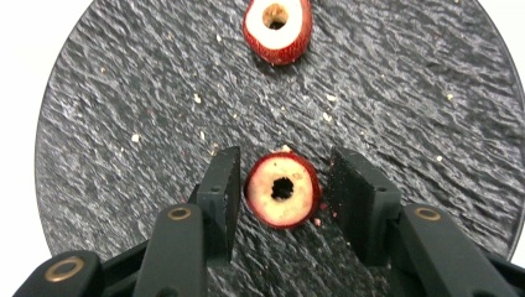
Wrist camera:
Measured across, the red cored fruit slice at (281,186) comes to 1.1in.
